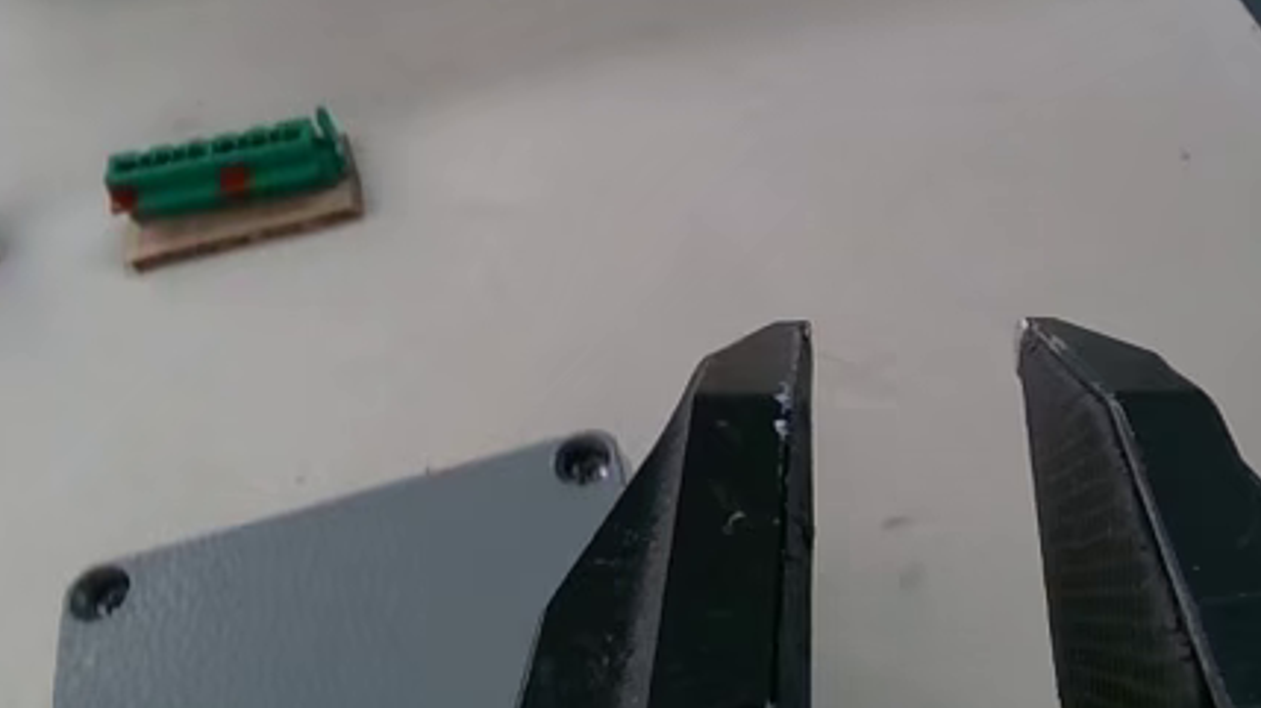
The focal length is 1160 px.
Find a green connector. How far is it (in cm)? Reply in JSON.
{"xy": [295, 157], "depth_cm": 25.2}
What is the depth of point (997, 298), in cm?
23.6
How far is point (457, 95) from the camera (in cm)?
28.1
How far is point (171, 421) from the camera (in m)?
0.227
